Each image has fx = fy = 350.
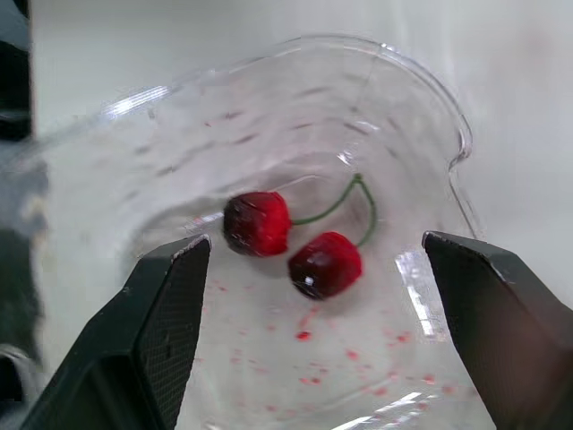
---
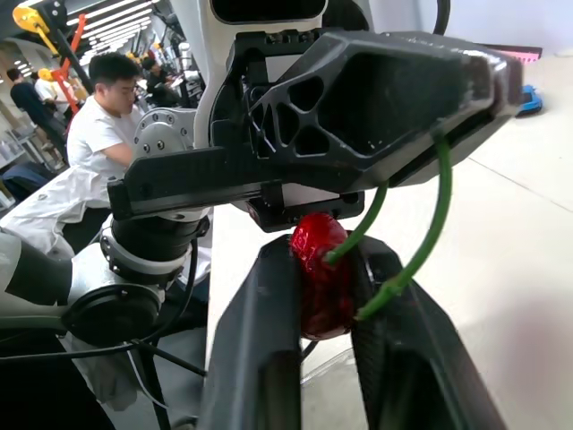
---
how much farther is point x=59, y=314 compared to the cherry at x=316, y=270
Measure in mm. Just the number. 190
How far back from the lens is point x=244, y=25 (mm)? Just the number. 118
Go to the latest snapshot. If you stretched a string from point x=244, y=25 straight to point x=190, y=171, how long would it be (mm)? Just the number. 56
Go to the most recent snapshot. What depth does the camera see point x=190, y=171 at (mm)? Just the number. 101
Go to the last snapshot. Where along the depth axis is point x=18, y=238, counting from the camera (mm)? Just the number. 263
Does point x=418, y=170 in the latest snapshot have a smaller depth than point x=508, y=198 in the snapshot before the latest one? yes
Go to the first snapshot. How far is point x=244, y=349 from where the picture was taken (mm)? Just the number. 162
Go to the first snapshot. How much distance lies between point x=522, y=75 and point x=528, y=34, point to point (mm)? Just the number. 20
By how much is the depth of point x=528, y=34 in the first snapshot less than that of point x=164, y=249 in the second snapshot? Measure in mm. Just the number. 86
